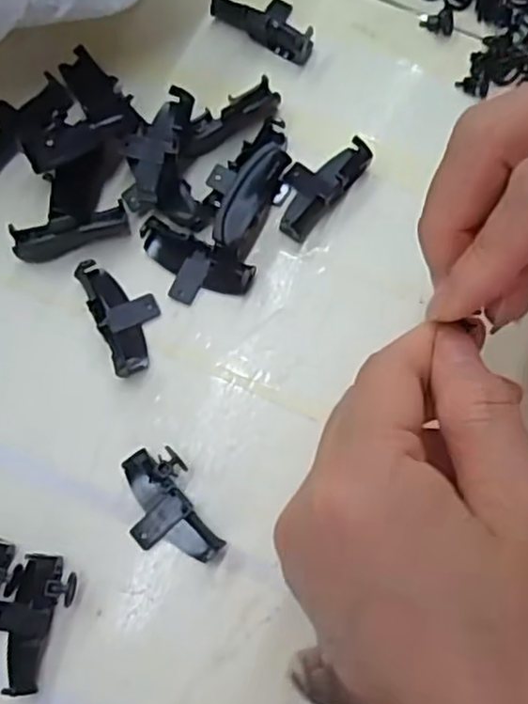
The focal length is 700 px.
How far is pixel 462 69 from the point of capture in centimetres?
27.3

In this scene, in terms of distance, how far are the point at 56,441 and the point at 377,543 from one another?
0.135 meters

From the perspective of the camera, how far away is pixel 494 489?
0.154 meters

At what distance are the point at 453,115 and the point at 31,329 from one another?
17.6 cm

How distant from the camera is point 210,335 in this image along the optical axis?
24.8 cm

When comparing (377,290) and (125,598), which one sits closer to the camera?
(125,598)

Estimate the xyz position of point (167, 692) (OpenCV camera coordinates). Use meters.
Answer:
(-0.030, 0.108, 0.218)

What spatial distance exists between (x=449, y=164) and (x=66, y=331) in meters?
0.143

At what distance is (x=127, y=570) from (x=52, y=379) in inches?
2.79

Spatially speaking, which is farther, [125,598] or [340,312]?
[340,312]

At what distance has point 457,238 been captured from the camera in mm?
185

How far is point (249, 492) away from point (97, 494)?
51 millimetres

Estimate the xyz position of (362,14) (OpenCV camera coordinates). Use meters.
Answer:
(0.040, -0.134, 0.280)

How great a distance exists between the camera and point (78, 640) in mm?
223

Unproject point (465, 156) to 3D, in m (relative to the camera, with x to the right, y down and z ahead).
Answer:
(0.051, -0.049, 0.177)

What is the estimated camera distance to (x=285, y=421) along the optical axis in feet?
0.787

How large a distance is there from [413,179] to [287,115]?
0.180ft

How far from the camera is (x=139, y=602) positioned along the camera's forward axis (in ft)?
0.740

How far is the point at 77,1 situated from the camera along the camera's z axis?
230 millimetres

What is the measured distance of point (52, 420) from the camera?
9.54 inches

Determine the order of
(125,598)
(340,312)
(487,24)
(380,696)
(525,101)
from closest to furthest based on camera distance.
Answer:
(380,696), (525,101), (125,598), (340,312), (487,24)

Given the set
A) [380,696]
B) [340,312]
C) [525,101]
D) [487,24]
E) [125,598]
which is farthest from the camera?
[487,24]
